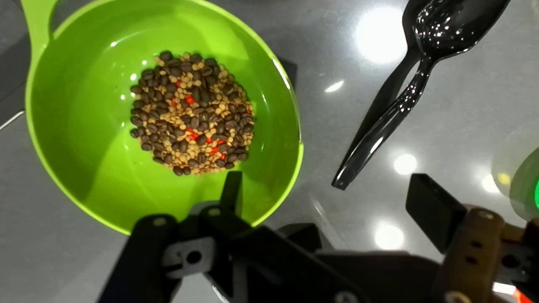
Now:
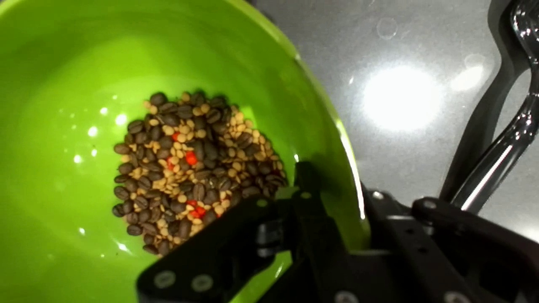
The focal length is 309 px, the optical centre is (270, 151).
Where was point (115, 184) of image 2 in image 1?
[131, 115]
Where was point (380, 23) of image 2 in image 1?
[326, 13]
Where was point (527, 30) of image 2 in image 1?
[423, 33]
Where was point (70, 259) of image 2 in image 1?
[104, 162]
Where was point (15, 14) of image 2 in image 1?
[84, 16]
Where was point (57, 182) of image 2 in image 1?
[92, 111]
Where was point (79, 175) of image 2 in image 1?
[104, 107]
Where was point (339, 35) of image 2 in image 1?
[296, 19]
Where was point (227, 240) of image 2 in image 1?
on the gripper
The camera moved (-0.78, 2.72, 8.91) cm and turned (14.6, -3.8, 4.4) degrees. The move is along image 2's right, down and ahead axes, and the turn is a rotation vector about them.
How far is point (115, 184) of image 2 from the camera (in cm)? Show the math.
Match in image 1: (131, 115)
Lens distortion: small
Corrected for the turn = (131, 115) rotated by (-14.6, 3.8, -4.4) degrees = (155, 204)
Parallax in x = 155 - 115 = 40 px
Pixels from centre = 155 - 270 = -115 px
Depth = (focal length × move right - pixels from centre × move ahead) / parallax = (309 × (-0.78) - (-115) × 8.91) / 40 = (-241.02 - (-1024.65)) / 40 = 783.63 / 40 = 19.6 cm
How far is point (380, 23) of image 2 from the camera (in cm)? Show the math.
Match in image 1: (326, 13)
Lens distortion: small
Corrected for the turn = (326, 13) rotated by (-14.6, 3.8, -4.4) degrees = (335, 94)
Parallax in y = 94 - 23 = 71 px
Pixels from centre = 94 - 151 = -57 px
Depth = (focal length × move down - pixels from centre × move ahead) / parallax = (309 × 2.72 - (-57) × 8.91) / 71 = (840.48 - (-507.87)) / 71 = 1348.35 / 71 = 19.0 cm
